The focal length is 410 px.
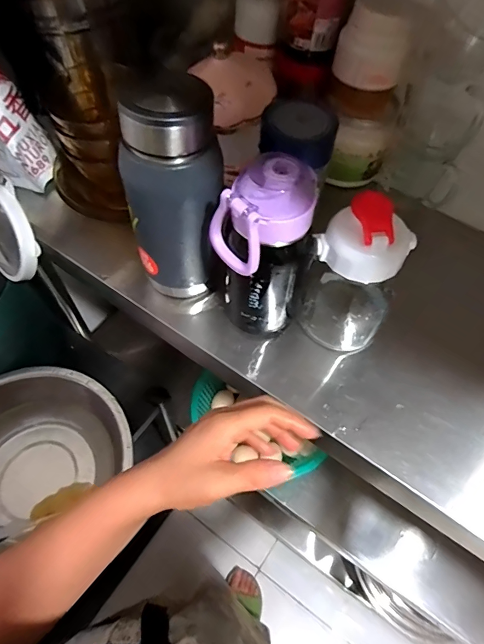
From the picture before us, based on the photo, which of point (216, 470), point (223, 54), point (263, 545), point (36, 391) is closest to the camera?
point (216, 470)

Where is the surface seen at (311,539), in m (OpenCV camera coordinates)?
(0.209, 0.660, 1.235)

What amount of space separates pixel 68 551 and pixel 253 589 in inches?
40.70

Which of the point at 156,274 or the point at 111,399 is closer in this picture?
the point at 156,274

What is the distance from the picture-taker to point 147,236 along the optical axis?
1.375ft

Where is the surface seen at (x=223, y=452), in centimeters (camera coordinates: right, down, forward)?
(-1.5, 10.5, 32.7)

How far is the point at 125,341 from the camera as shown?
1.146 meters

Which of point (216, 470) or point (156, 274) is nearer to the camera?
point (216, 470)

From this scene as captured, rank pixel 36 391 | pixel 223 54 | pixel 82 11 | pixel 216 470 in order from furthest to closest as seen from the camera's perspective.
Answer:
pixel 36 391 > pixel 82 11 > pixel 223 54 > pixel 216 470

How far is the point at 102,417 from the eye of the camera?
2.049 ft

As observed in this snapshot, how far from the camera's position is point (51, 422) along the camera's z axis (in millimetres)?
639

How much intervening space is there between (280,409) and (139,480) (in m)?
0.129

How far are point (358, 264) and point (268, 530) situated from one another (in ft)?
3.613

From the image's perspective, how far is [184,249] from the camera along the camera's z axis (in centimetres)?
42.1

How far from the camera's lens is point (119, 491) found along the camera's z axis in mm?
331

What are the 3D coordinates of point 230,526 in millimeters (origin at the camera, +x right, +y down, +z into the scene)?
(-36, 621, 1241)

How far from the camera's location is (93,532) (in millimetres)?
321

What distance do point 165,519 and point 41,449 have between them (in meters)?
0.740

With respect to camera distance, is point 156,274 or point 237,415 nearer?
point 237,415

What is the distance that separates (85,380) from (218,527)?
84.2cm

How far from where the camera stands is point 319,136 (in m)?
0.361

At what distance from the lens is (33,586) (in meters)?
0.317

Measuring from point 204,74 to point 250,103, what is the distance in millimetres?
57
